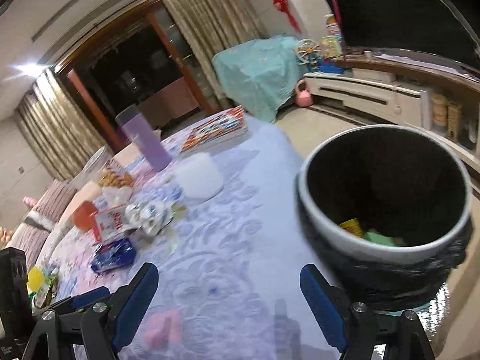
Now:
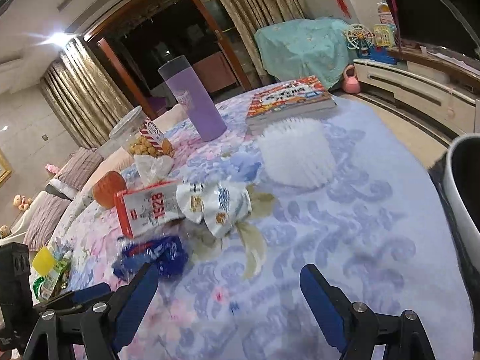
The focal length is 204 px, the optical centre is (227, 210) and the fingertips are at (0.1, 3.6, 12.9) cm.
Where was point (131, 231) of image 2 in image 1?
[101, 238]
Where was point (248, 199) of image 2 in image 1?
[170, 211]
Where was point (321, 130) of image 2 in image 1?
[221, 157]
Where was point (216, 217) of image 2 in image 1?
[149, 223]
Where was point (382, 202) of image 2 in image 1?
[248, 200]
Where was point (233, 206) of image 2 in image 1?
[160, 215]
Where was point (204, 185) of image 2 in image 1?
[142, 204]
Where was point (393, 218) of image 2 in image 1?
[252, 208]
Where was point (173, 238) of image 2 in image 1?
[127, 239]
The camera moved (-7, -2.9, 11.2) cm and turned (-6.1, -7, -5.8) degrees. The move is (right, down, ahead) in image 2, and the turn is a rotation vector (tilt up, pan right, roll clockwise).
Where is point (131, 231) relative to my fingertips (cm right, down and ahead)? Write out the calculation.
In image 1: (101, 238)
Lens distortion: significant, but it mostly cancels in the depth
Corrected for the turn = (101, 238) rotated by (6.1, 7, 5.8) degrees = (133, 204)
Shift in y = 204 - 231 = -27 px
Pixels from centre = 204 - 210 = -6 px
Depth = (focal length * move down - pixels from centre * move ahead) / shift = (204 * (-2.9) - (-6) * 11.2) / (-27) = (-591.6 - (-67.2)) / (-27) = -524.4 / (-27) = 19.4 cm
Right of the camera: about -9.8 cm
Down from the camera: about 2.2 cm
Offset = (right, down, depth) - fingertips = (-9.8, 2.2, 19.4) - (0.1, 3.6, 12.9) = (-9.9, -1.4, 6.5) cm
Would the fingertips close on that exact spot? no
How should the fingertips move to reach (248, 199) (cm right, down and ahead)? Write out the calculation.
In image 1: (170, 211)
Lens distortion: small
Corrected for the turn = (170, 211) rotated by (6.1, 7, 5.8) degrees = (197, 185)
Shift in x = 197 - 248 = -51 px
Pixels from centre = 197 - 227 = -30 px
Depth = (focal length * move right - pixels from centre * move ahead) / shift = (204 * (-7) - (-30) * 11.2) / (-51) = (-1428 - (-336)) / (-51) = -1092 / (-51) = 21.4 cm
Right of the camera = (x - centre x) * depth / focal length = (248 - 227) * 21.4 / 204 = 2.2 cm
Down from the camera = (y - centre y) * depth / focal length = (199 - 210) * 21.4 / 204 = -1.2 cm
Offset = (right, down, depth) - fingertips = (2.2, -1.2, 21.4) - (0.1, 3.6, 12.9) = (2.1, -4.8, 8.5) cm
Would the fingertips close on that exact spot? no
